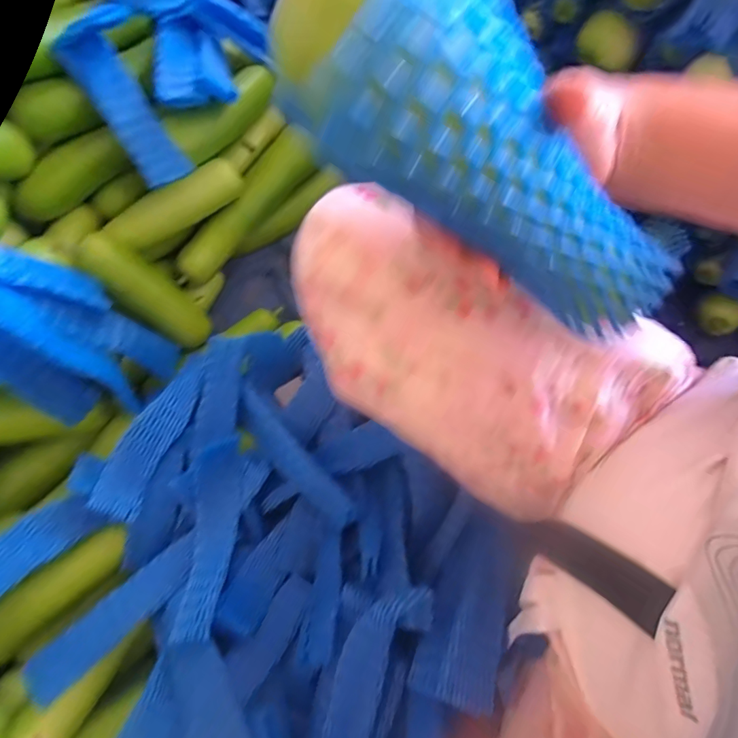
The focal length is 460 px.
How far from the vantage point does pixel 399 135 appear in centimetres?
16.3

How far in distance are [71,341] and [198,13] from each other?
420 mm

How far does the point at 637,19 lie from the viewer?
495 millimetres

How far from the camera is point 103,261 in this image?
1.794 feet

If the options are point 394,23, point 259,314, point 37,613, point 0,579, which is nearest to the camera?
point 394,23

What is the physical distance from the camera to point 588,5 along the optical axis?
0.535m

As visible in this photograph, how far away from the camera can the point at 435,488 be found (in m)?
0.533

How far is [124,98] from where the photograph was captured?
516mm

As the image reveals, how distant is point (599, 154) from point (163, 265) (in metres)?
0.556

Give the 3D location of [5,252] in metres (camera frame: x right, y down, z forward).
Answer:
(-0.359, -0.115, 0.457)

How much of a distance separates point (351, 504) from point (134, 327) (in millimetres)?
338

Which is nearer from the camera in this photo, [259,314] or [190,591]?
[190,591]

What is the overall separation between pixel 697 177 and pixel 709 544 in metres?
0.207

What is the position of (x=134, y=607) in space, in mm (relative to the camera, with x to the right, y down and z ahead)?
(-248, 252, 488)

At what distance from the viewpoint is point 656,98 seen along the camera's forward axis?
25.6cm

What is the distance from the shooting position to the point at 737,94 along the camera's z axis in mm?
253

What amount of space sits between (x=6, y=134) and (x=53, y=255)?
147mm

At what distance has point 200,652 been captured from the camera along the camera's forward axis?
45.2cm

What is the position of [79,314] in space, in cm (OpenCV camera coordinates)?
(-31.5, -5.9, 50.2)

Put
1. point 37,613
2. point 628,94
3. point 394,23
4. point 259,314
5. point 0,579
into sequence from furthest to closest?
point 259,314, point 37,613, point 0,579, point 628,94, point 394,23

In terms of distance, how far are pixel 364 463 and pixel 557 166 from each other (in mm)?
408

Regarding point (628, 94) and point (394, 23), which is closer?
point (394, 23)

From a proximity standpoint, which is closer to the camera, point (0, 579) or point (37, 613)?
point (0, 579)
